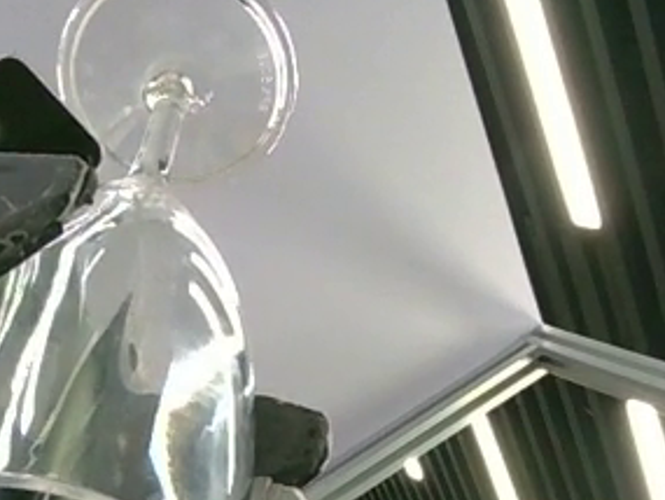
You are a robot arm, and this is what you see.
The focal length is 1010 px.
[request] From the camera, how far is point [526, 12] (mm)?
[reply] The distance from the camera to point [526, 12] comes out to 2682 mm.
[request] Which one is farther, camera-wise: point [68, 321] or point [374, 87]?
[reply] Between point [68, 321] and point [374, 87], the one lying at greater depth is point [374, 87].
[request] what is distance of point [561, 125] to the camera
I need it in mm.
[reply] The z-distance from the camera to point [561, 125] is 2758 mm.
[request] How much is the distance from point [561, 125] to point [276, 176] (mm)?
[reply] Going straight from point [561, 125] to point [276, 176] covers 2043 mm.
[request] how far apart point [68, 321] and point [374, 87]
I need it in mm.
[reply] The distance separating point [68, 321] and point [374, 87] is roughly 736 mm.
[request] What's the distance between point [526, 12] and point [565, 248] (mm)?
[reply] A straight line from point [526, 12] to point [565, 248] would be 720 mm long.
